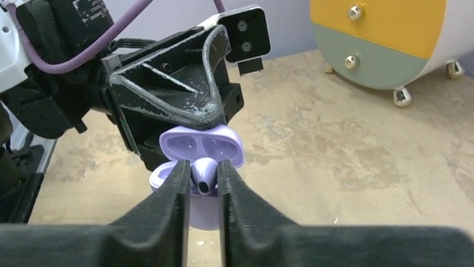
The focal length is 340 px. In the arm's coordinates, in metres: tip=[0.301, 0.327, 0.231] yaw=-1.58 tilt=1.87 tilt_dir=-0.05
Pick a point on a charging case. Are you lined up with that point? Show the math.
Charging case: at (219, 143)
Going straight down, the gripper lands at: (204, 169)
Gap right in the image ≈ 0.008 m
Gap up in the image ≈ 0.013 m
Image right, in the arm's axes = (cos(yaw), sin(yaw)) = (cos(-1.58), sin(-1.58)) = (-0.009, -1.000)
Image up, in the arm's axes = (-sin(yaw), cos(yaw)) = (1.000, -0.009)
Move = gap right × image right + gap up × image up = 0.008 × (-0.009, -1.000) + 0.013 × (1.000, -0.009) = (0.013, -0.008) m
Target = tip + move = (0.301, 0.327) + (0.013, -0.008) = (0.314, 0.319) m
Distance to move = √(0.013² + (-0.008)²) = 0.015 m
Lined up (within 0.02 m)? 0.015 < 0.02, so yes
